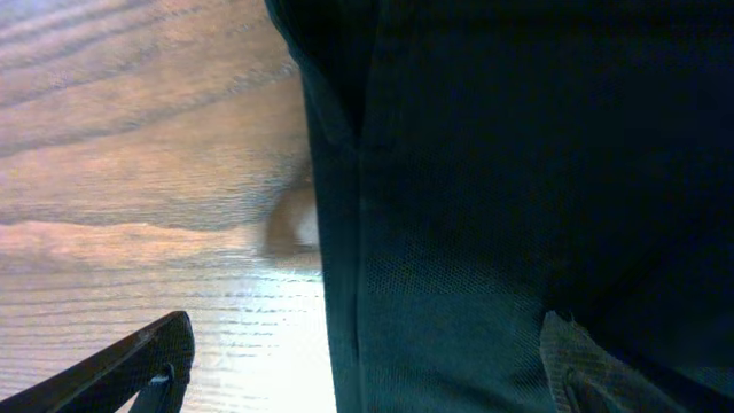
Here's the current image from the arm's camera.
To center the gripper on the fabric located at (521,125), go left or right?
right
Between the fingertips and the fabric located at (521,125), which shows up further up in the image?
the fabric located at (521,125)
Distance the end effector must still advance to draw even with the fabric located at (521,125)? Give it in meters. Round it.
about 0.02 meters
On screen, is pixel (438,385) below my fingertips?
yes
